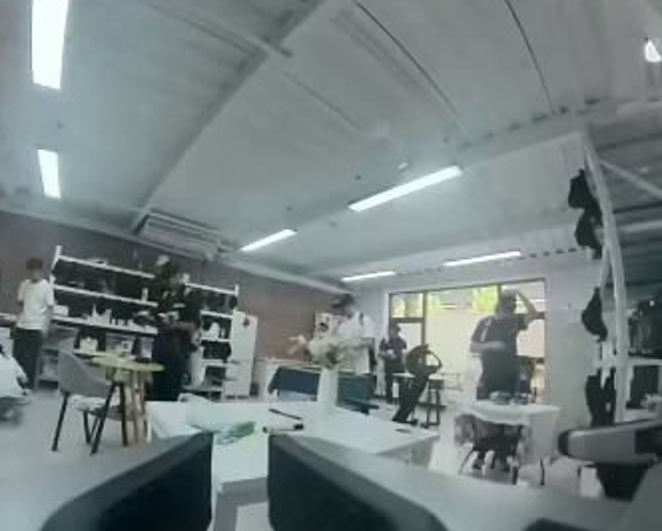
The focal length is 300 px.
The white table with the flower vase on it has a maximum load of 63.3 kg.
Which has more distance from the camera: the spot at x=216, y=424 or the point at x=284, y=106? point at x=284, y=106
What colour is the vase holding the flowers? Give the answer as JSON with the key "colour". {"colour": "white"}
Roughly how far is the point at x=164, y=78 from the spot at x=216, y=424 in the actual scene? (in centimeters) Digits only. 246
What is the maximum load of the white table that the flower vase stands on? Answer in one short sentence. The table's maximum load is 63.3 kg.
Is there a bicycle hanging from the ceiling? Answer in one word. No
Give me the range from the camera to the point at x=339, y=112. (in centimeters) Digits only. 249
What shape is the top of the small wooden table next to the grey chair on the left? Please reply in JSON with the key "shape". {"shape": "round"}
